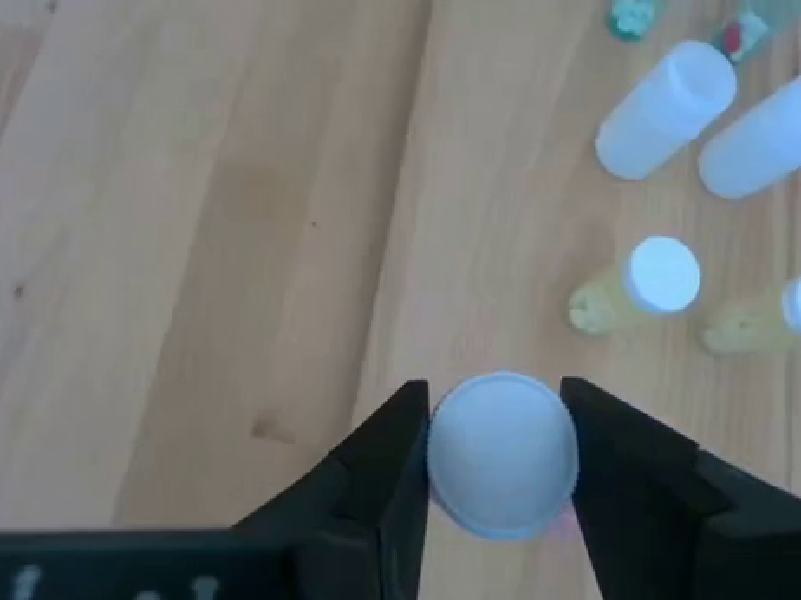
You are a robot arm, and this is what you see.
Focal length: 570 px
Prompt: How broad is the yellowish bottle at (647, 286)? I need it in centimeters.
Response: 2.3

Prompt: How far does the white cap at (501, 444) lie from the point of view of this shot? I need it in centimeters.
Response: 9.4

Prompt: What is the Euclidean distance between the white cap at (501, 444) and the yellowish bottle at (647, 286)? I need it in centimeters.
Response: 11.6

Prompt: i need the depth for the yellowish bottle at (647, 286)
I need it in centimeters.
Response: 19.0

